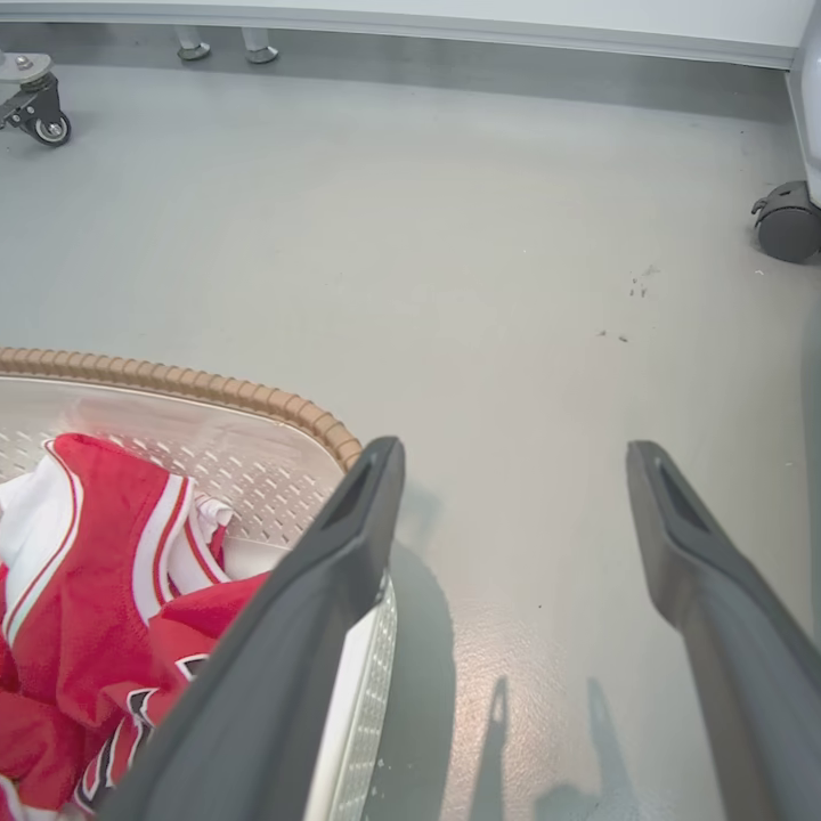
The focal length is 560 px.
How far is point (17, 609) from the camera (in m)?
0.244
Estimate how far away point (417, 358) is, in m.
0.414
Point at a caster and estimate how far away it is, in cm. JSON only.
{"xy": [795, 224], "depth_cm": 42.9}
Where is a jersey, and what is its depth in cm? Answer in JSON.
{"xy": [55, 674], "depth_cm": 23.1}
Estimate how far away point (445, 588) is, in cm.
32.8
